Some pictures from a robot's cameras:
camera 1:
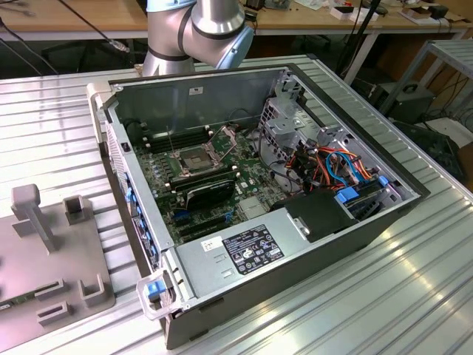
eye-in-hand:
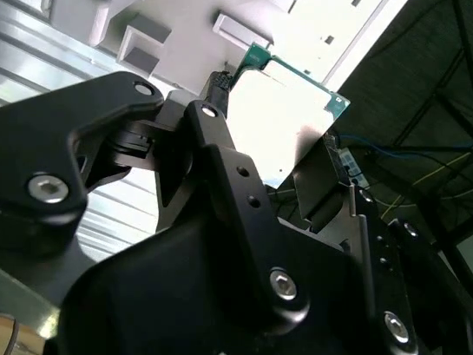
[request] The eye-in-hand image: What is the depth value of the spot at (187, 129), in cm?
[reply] about 10.7 centimetres
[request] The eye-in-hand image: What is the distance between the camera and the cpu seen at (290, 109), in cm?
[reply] about 14.3 centimetres
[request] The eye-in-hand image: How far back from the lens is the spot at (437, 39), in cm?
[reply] about 109.2 centimetres
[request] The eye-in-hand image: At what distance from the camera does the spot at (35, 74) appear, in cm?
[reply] about 37.4 centimetres
